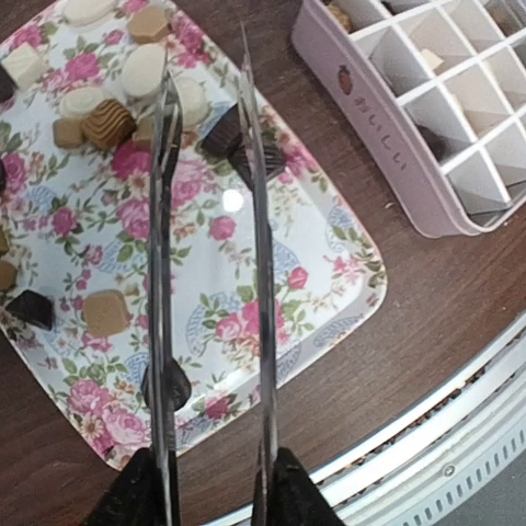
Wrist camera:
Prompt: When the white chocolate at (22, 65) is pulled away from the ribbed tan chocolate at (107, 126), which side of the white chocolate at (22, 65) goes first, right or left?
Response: left

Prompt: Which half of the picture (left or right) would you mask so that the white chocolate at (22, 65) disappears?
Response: left

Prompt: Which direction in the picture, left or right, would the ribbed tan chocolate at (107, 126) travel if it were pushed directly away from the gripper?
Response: left

